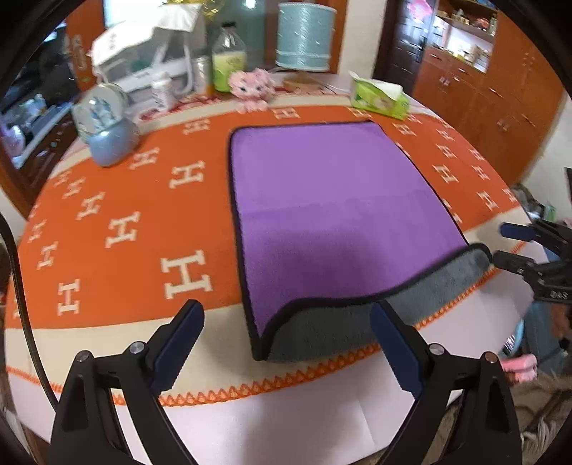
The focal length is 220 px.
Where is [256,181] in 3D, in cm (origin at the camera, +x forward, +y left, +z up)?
(25.6, 3.3, 7.4)

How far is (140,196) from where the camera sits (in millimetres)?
247

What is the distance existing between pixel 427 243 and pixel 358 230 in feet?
0.302

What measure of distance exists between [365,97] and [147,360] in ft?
1.784

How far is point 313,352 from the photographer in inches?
5.72

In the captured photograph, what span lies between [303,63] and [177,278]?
51.3cm

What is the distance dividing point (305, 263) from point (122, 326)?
19.2 cm

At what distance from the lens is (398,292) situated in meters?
0.185

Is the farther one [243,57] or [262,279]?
[243,57]

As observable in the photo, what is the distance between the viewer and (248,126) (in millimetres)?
315

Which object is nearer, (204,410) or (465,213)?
(204,410)

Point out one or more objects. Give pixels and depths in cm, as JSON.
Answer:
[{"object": "purple plush towel", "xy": [332, 200], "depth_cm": 24.7}]

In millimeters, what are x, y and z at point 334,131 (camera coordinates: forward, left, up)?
(334, -85, 188)

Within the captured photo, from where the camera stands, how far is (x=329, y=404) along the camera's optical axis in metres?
0.139

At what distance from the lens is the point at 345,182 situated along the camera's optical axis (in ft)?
0.869

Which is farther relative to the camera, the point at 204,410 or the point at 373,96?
the point at 373,96

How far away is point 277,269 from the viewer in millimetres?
197

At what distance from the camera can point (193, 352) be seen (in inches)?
6.14
